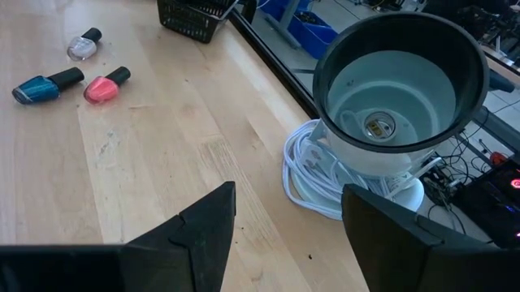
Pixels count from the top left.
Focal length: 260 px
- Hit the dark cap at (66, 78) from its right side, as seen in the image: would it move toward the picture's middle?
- No.
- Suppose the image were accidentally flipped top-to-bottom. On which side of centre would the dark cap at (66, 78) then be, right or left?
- Left.
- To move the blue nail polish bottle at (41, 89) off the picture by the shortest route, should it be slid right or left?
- Left.
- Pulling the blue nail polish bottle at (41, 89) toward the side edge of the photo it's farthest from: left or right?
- Right.
